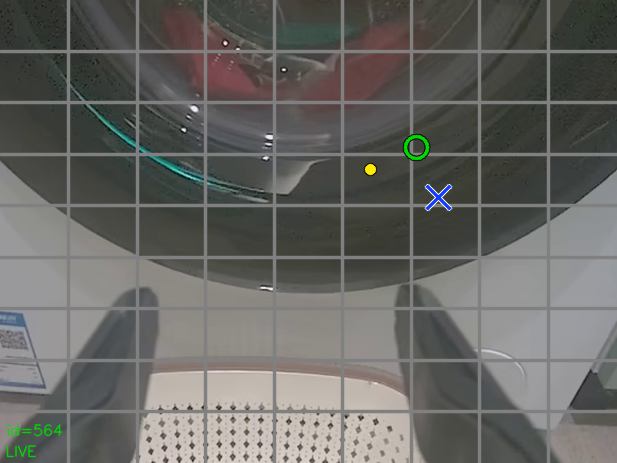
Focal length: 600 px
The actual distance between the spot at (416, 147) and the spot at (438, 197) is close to four centimetres.
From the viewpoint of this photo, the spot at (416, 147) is forty-three centimetres away.
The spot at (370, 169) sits forty-four centimetres from the camera.
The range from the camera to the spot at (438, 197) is forty-three centimetres.
